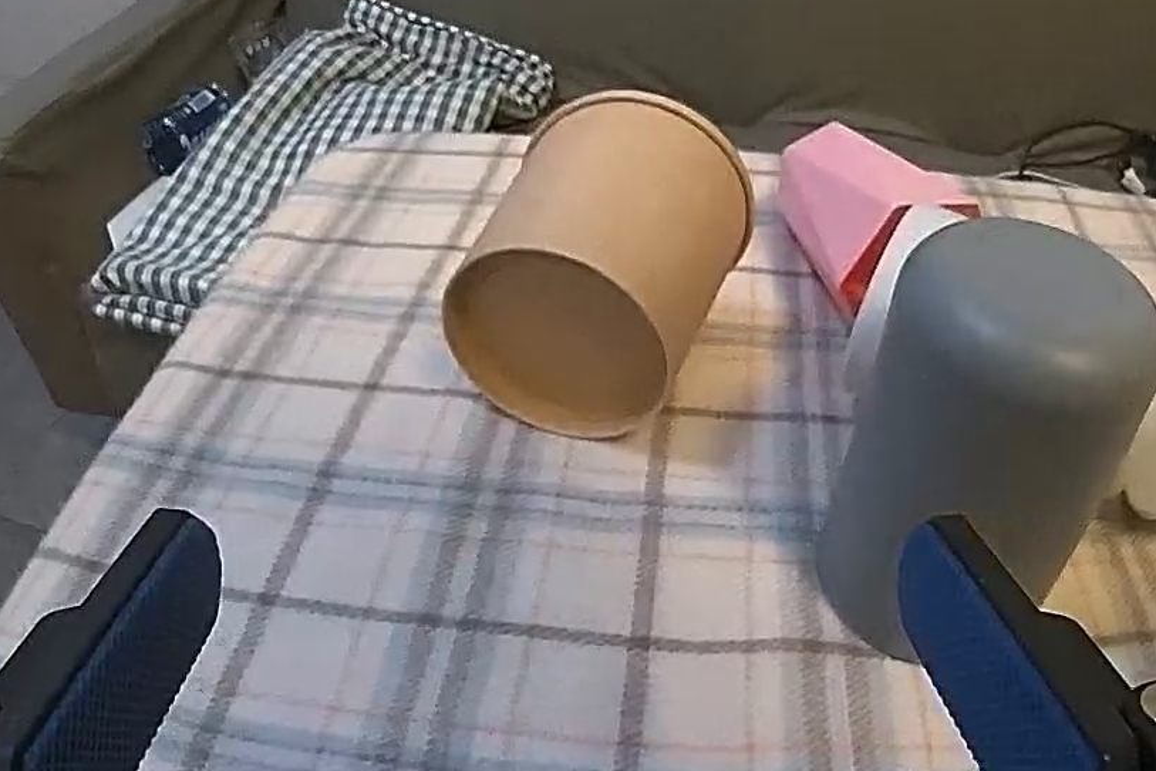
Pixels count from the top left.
1. To move the pink carton at pixel <845, 185> closer to the middle of the picture, which way would it have to go, left or right?
left
2. To put the pink carton at pixel <845, 185> dead centre, is aiming the camera a bit more to the left the correct fix?
no
